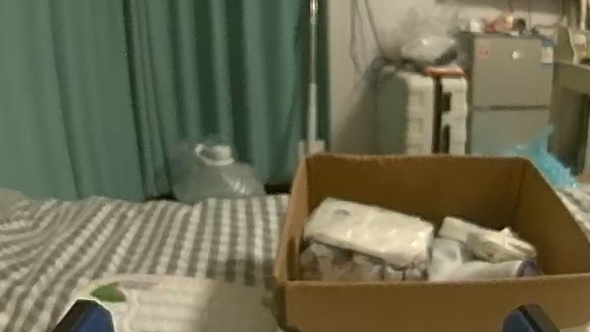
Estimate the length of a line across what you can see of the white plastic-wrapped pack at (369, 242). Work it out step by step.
Actual size ≈ 7.9 cm
Endpoints: (303, 235), (429, 250)
Apparent size = √((429 - 303)² + (250 - 235)²) = 127 px
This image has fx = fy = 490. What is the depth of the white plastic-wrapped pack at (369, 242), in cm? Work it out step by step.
Depth = focal length × actual size / apparent size = 490 × 7.9 / 127 = 30.5 cm
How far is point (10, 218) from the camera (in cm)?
52.3
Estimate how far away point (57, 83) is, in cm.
142.9
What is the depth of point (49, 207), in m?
0.595
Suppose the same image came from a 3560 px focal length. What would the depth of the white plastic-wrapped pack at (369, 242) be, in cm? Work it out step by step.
Depth = focal length × actual size / apparent size = 3560 × 7.9 / 127 = 221.4 cm
